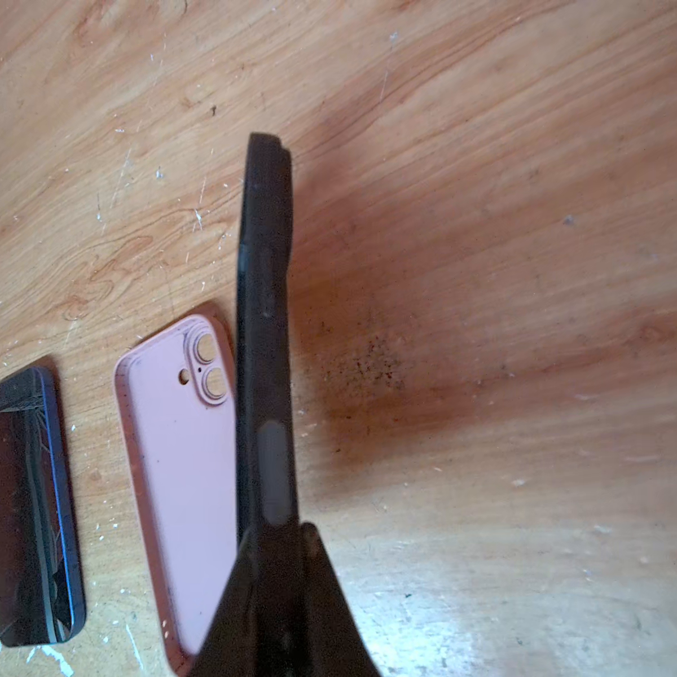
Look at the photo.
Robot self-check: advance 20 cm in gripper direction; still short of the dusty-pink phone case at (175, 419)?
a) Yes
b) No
b
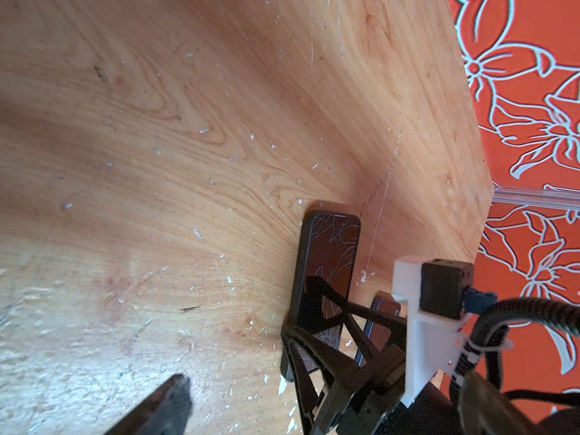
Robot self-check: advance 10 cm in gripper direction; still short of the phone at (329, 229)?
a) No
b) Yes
b
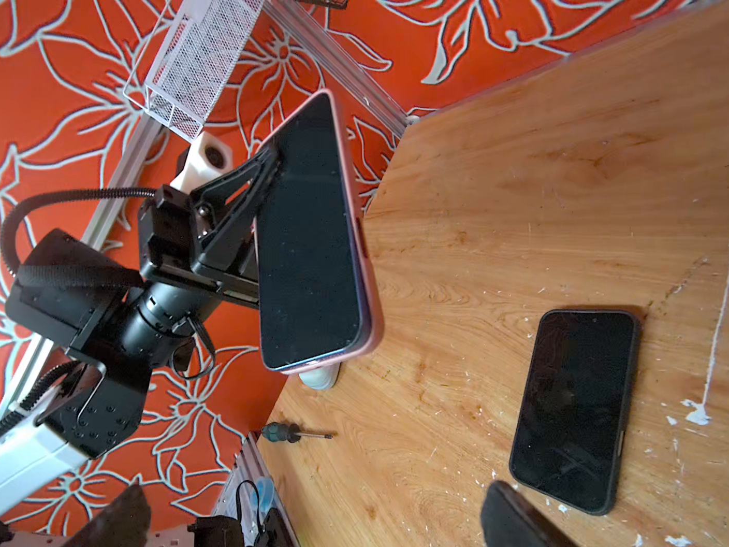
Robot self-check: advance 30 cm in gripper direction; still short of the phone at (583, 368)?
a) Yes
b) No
b
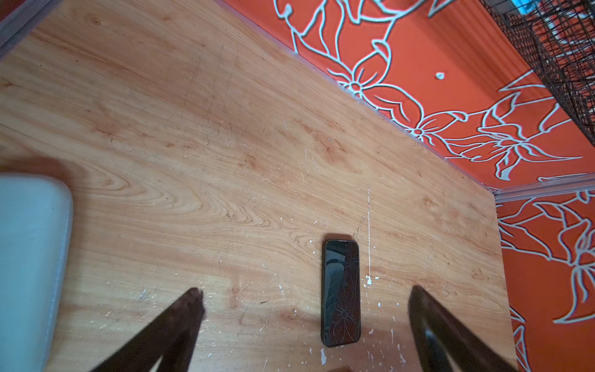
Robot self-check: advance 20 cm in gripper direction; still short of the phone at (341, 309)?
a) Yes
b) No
b
